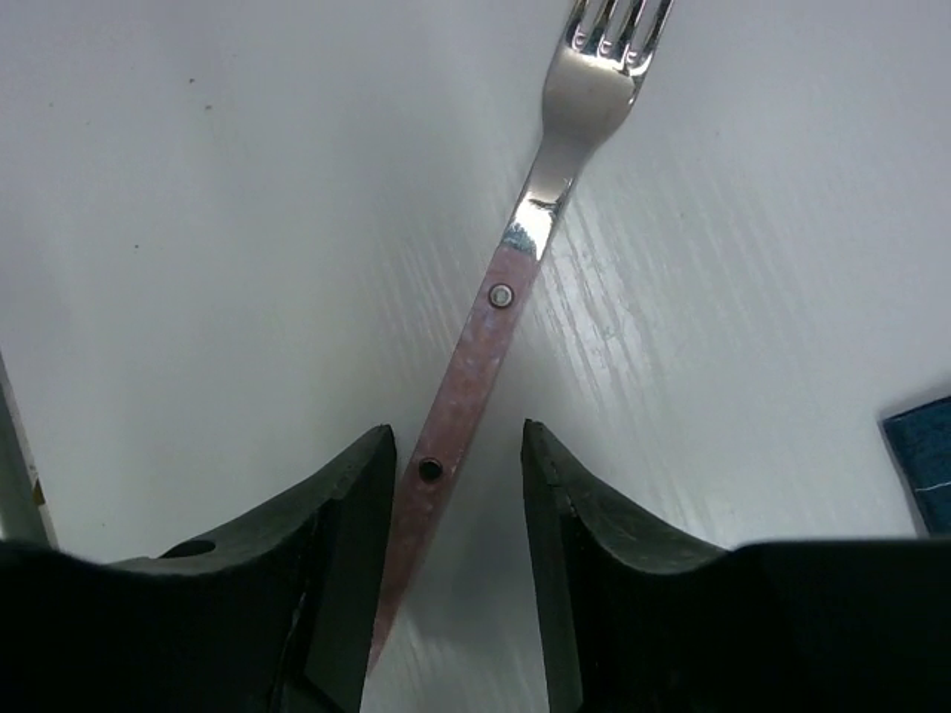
[request] How far sideways must you move the gripper to be aligned with the fork?
[reply] right 39 millimetres
[request] If we only count the gripper's forward direction, how far is the fork from the fingertips?
[reply] 77 millimetres
